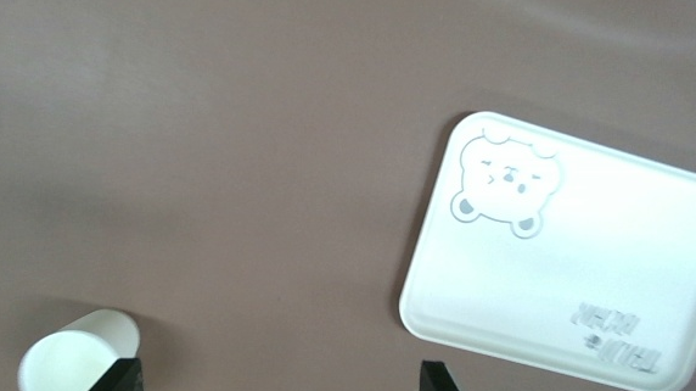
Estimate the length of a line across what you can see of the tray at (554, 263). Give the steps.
True size ~ 22.7 cm
Edge pixels: (539, 367), (594, 144)
Apparent size = sqrt((594 - 539)**2 + (367 - 144)**2) = 230 px
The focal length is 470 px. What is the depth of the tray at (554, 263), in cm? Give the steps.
Depth = focal length * true size / apparent size = 470 * 22.7 / 230 = 46.4 cm
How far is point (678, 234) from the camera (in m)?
0.464
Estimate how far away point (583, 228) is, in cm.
45.8
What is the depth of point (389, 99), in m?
0.435
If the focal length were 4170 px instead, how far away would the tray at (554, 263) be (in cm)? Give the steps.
Depth = focal length * true size / apparent size = 4170 * 22.7 / 230 = 411.6 cm
